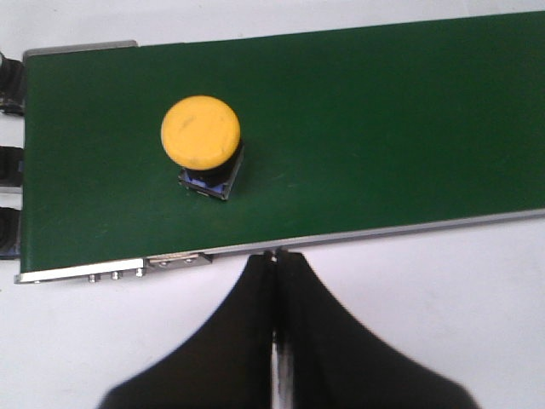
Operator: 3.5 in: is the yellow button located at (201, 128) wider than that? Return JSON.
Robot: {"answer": false}
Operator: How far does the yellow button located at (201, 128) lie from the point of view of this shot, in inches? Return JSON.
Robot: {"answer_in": 8.6}
